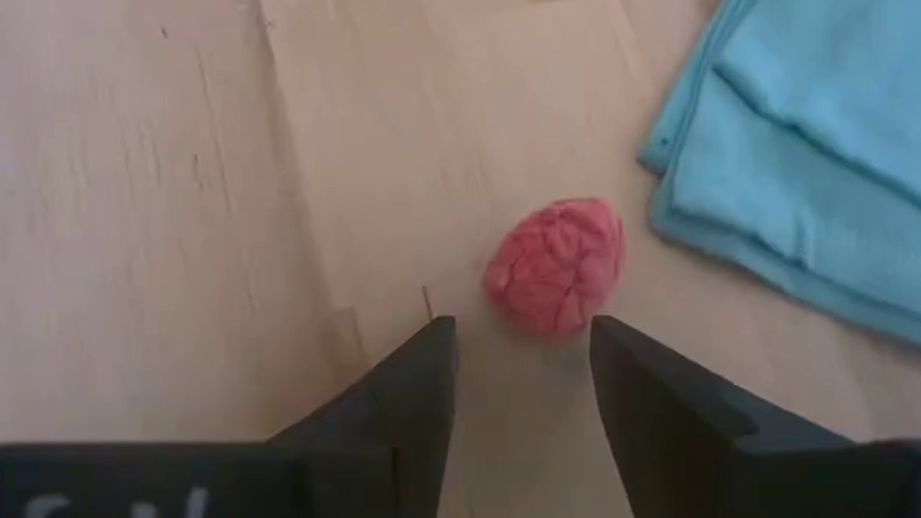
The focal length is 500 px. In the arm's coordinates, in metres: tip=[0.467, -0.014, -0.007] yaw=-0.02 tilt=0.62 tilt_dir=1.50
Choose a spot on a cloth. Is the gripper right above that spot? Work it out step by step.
Cloth: pixel (835, 149)
Spot straight below the gripper: (531, 330)
Error right in the picture: about 0.073 m
Error up in the picture: about 0.042 m
Picture right, in the arm's axes = (cos(yaw), sin(yaw)) = (cos(-0.02), sin(-0.02)) = (1.000, -0.020)
Picture up, in the arm's axes = (-sin(yaw), cos(yaw)) = (0.020, 1.000)
Move = error right * picture right + error up * picture up = 0.073 * (1.000, -0.020) + 0.042 * (0.020, 1.000) = (0.074, 0.041) m
Target = tip + move = (0.467, -0.014) + (0.074, 0.041) = (0.541, 0.027) m
Distance to move = sqrt(0.074^2 + 0.041^2) = 0.085 m
Lined up (within 0.02 m)? 0.085 >= 0.02, so no
